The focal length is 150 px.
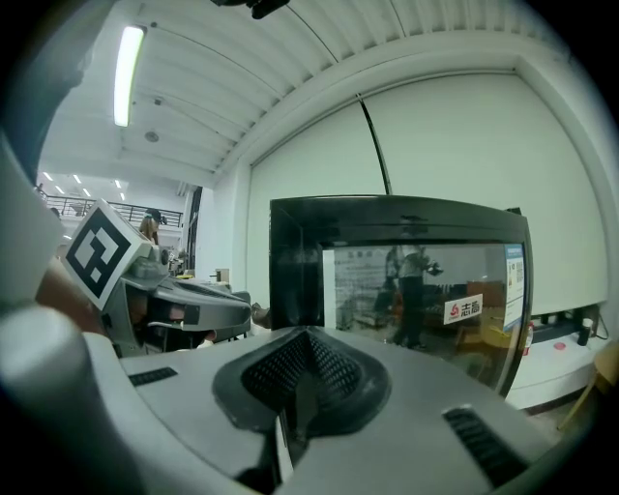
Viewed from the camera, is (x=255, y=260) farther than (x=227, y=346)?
Yes

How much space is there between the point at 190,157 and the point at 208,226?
1244mm

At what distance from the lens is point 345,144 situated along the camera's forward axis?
104.3 centimetres

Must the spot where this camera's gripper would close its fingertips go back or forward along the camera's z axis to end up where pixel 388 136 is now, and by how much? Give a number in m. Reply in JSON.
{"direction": "forward", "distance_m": 0.742}

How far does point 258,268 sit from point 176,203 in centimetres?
650.1

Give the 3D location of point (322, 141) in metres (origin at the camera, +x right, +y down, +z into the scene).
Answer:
(0.118, -1.030, 1.184)

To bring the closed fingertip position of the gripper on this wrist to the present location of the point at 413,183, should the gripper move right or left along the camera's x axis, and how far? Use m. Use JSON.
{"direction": "right", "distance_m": 0.665}

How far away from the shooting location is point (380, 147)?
34.97 inches

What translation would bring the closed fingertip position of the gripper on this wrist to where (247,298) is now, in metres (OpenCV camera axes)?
(-0.521, 0.343, 1.037)

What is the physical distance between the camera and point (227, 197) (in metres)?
1.883

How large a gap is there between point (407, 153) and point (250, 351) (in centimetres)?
123.0

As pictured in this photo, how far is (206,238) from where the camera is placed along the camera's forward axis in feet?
7.814

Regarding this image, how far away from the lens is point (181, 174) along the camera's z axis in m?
1.840

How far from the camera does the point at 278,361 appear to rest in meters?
0.072

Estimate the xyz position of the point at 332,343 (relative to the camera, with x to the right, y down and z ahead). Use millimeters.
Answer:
(14, 58, 82)

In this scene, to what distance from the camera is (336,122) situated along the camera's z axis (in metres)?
1.103

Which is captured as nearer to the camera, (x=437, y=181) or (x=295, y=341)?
(x=295, y=341)

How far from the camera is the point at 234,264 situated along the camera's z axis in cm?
167.9

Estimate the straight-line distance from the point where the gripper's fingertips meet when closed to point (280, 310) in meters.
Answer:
0.020

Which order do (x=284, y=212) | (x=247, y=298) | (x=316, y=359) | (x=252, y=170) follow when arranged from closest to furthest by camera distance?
(x=316, y=359), (x=284, y=212), (x=247, y=298), (x=252, y=170)

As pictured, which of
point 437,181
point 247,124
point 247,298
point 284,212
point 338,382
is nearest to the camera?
point 338,382

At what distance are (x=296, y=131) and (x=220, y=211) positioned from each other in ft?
5.213

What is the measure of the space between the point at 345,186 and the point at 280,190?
73.8cm

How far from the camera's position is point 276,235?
0.122 meters

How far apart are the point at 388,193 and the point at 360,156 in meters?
0.392

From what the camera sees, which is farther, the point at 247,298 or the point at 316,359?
the point at 247,298

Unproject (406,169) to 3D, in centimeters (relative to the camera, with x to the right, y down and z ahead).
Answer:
(63.9, -54.0, 79.1)
